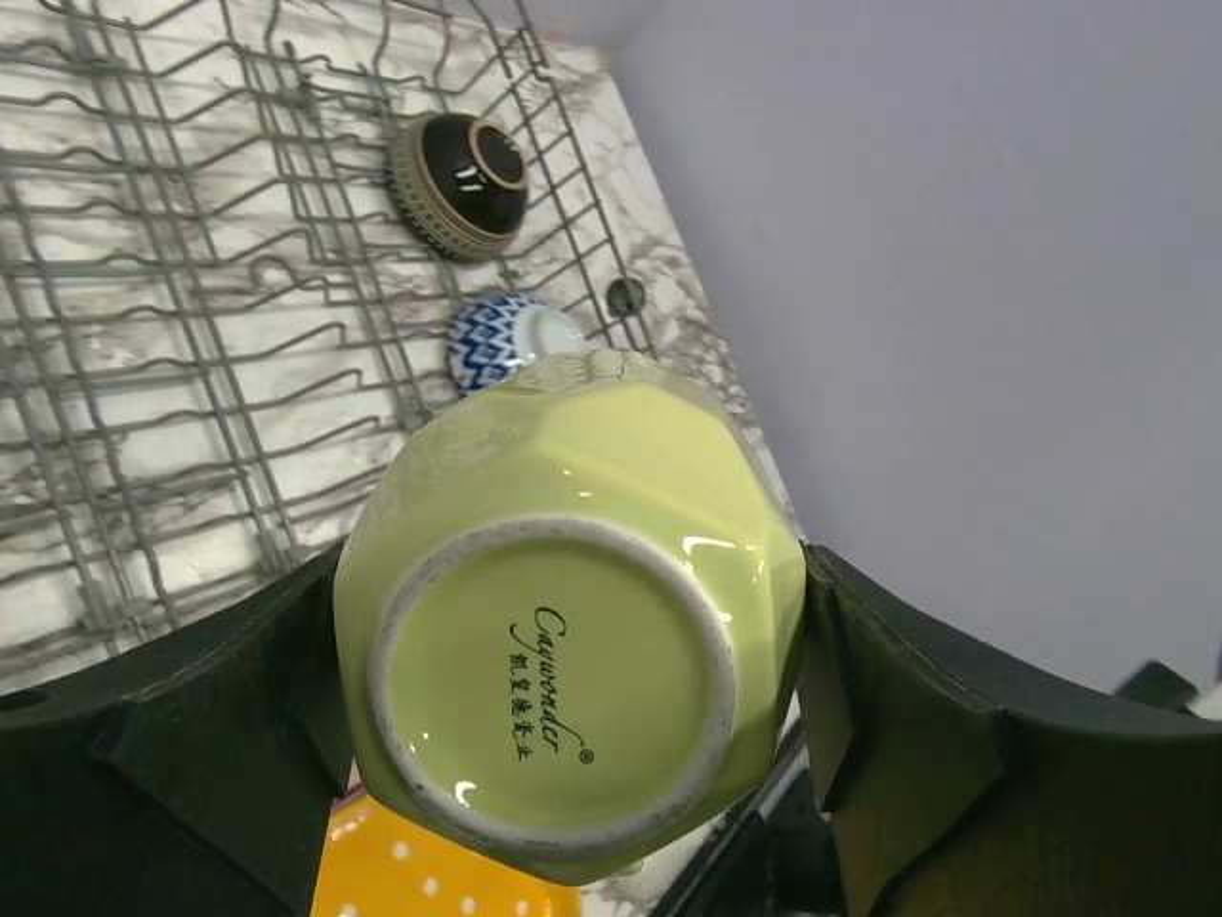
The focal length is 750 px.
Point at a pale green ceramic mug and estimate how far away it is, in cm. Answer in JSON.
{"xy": [569, 577], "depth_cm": 9.7}
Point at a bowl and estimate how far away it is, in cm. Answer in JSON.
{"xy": [461, 180], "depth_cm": 51.4}
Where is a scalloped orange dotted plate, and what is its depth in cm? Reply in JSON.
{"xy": [388, 868], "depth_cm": 35.9}
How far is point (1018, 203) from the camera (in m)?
0.657
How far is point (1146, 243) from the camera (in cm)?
60.9
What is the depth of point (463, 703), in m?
0.101
